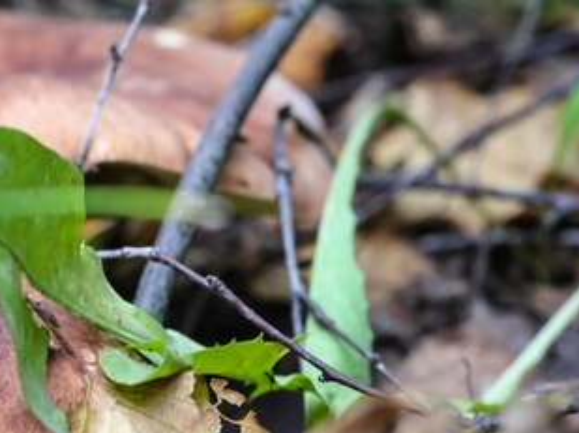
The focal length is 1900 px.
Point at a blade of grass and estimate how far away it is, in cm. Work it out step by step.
Position in the image: (340, 280)
Edges: (321, 418), (362, 115)
Size in the image = sqrt((362 - 321)^2 + (418 - 115)^2) = 306 px
Real size ≈ 5.8 cm
Distance = focal length * real size / size in the image = 1900 * 5.8 / 306 = 36.0 cm
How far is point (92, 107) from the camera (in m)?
0.367
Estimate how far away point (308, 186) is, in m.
0.402
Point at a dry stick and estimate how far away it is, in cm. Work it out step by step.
Position in the image: (246, 315)
Edges: (100, 252), (418, 409)
Size in the image = sqrt((418 - 100)^2 + (409 - 252)^2) = 355 px
Real size ≈ 5.7 cm
Distance = focal length * real size / size in the image = 1900 * 5.7 / 355 = 30.5 cm
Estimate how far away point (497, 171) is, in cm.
52.1
